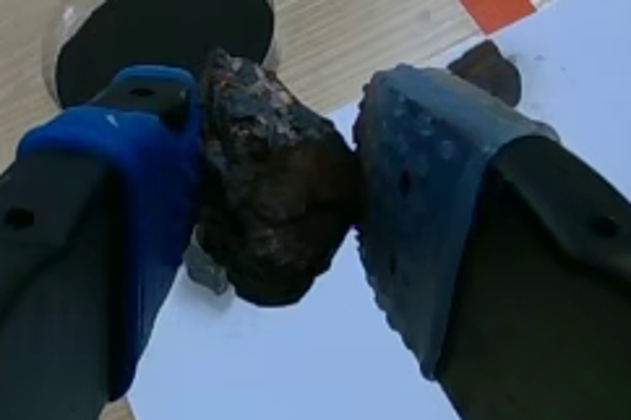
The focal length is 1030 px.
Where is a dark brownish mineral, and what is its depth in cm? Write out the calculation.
Position in the image: (275, 202)
Edges: (202, 176), (361, 184)
Size in pixels = √((361 - 202)² + (184 - 176)²) = 159 px
Actual size ≈ 2.2 cm
Depth = focal length · actual size / size in pixels = 1030 · 2.2 / 159 = 14.3 cm
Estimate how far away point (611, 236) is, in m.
0.101
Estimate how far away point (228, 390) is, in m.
0.307
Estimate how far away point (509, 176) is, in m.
0.109
